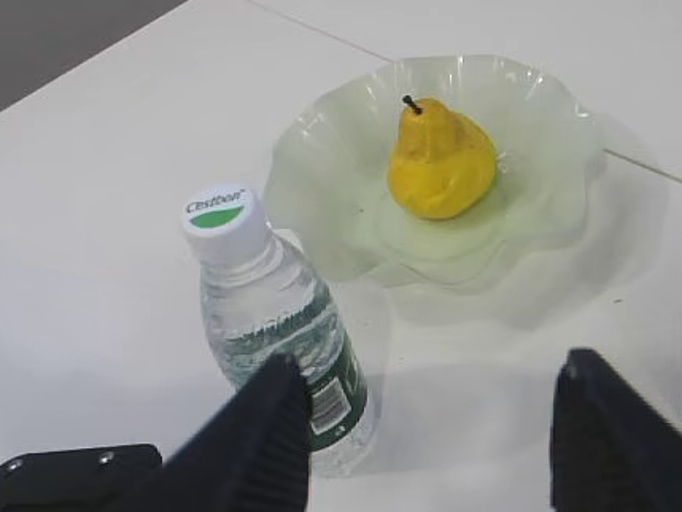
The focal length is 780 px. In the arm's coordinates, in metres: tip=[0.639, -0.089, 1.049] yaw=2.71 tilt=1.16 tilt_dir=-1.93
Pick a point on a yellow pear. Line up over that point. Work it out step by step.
Yellow pear: at (441, 172)
Where the gripper would land: below the picture
Gap right in the picture ~ -0.021 m
Gap up in the picture ~ 0.287 m
Picture right, in the arm's axes = (cos(yaw), sin(yaw)) = (cos(2.71), sin(2.71)) = (-0.908, 0.418)
Picture up, in the arm's axes = (-sin(yaw), cos(yaw)) = (-0.418, -0.908)
Move = gap right * picture right + gap up * picture up = -0.021 * (-0.908, 0.418) + 0.287 * (-0.418, -0.908) = (-0.101, -0.269) m
Target = tip + move = (0.639, -0.089) + (-0.101, -0.269) = (0.538, -0.358) m
Length of the move = sqrt((-0.101)**2 + (-0.269)**2) = 0.287 m
Already lined up (within 0.02 m)? 0.287 >= 0.02, so no
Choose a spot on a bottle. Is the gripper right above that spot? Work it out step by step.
Bottle: at (267, 304)
Where the gripper would land: below the picture
Gap right in the picture ~ -0.088 m
Gap up in the picture ~ 0.131 m
Picture right, in the arm's axes = (cos(yaw), sin(yaw)) = (cos(2.71), sin(2.71)) = (-0.908, 0.418)
Picture up, in the arm's axes = (-sin(yaw), cos(yaw)) = (-0.418, -0.908)
Move = gap right * picture right + gap up * picture up = -0.088 * (-0.908, 0.418) + 0.131 * (-0.418, -0.908) = (0.025, -0.156) m
Target = tip + move = (0.639, -0.089) + (0.025, -0.156) = (0.664, -0.245) m
Length of the move = sqrt(0.025**2 + (-0.156)**2) = 0.158 m
Lined up (within 0.02 m)? 0.158 >= 0.02, so no
